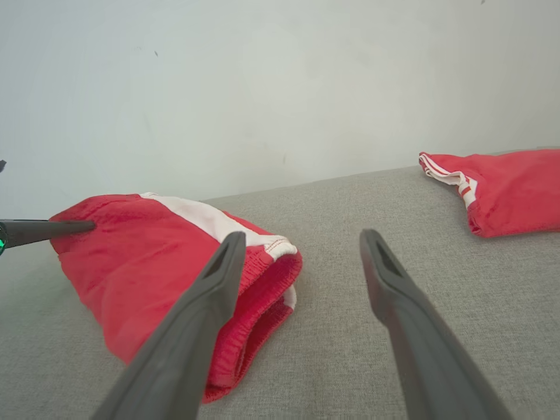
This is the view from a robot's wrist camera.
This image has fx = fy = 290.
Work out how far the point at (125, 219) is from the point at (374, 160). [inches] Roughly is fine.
roughly 18 inches
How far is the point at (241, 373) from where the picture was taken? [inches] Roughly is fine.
roughly 7 inches
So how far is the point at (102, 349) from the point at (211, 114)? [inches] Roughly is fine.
roughly 20 inches
